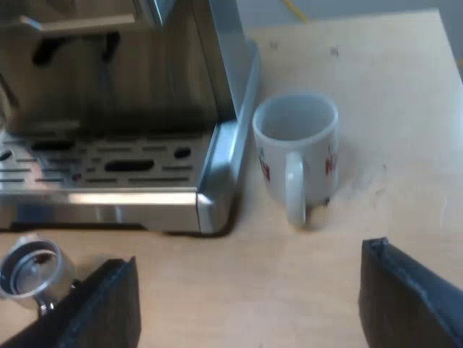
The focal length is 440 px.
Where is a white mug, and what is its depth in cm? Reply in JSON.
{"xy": [296, 148], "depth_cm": 40.0}
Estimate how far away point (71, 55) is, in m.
0.476
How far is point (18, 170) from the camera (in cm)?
50.1
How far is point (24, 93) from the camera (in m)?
0.526
